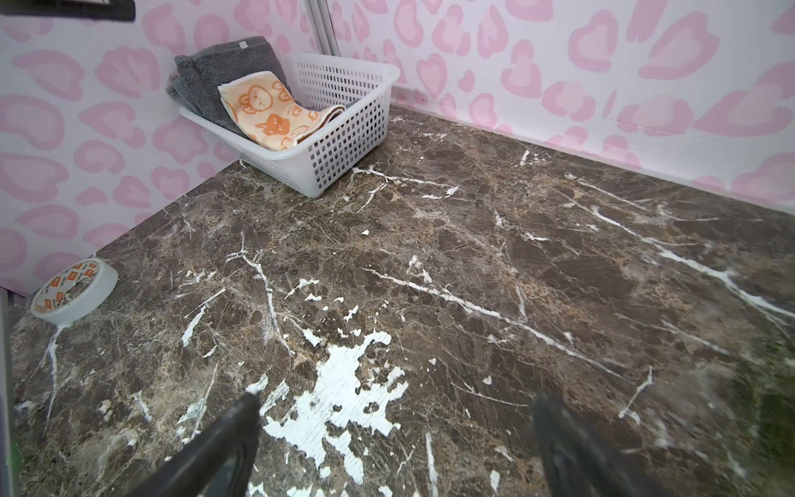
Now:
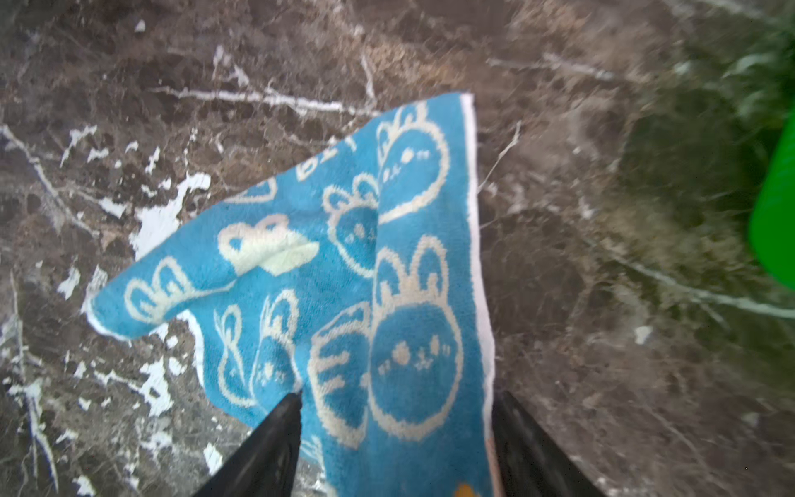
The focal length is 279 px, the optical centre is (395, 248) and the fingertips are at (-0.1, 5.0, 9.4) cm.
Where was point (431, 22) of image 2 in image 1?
[568, 278]
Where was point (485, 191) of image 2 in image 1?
[629, 418]
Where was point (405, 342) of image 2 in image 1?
out of view
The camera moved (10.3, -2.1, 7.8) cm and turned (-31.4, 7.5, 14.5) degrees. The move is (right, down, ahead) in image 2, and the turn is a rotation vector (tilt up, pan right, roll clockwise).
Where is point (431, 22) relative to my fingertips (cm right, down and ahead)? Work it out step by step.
In image 1: (568, 278)
Lens distortion: small
Without the rotation = (568, 278) rotated by (31.4, -7.5, -14.5) degrees = (522, 76)
Shift in x = 522 - 431 = 91 px
Pixels from centre = 522 - 395 = 127 px
Depth = (focal length * move right - pixels from centre * move ahead) / shift = (279 * 10.3 - 127 * 7.8) / 91 = (2873.7 - 990.6) / 91 = 1883.1 / 91 = 20.7 cm
Right of the camera ~ 2.7 cm
Down from the camera ~ -15.7 cm
Offset = (right, down, depth) - fingertips = (2.7, -15.7, 20.7) - (-0.1, 5.0, 9.4) = (2.8, -20.7, 11.3) cm
Between the fingers? no
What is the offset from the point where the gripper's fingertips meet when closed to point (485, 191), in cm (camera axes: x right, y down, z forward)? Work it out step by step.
In image 1: (629, 418)
Lens distortion: small
Without the rotation = (629, 418) rotated by (31.4, -7.5, -14.5) degrees = (565, 197)
Shift in x = 565 - 485 = 80 px
Pixels from centre = 565 - 395 = 170 px
Depth = (focal length * move right - pixels from centre * move ahead) / shift = (279 * 10.3 - 170 * 7.8) / 80 = (2873.7 - 1326) / 80 = 1547.7 / 80 = 19.3 cm
Right of the camera ~ 6.2 cm
Down from the camera ~ -3.6 cm
Offset = (right, down, depth) - fingertips = (6.2, -3.6, 19.3) - (-0.1, 5.0, 9.4) = (6.3, -8.6, 9.9) cm
Between the fingers? no
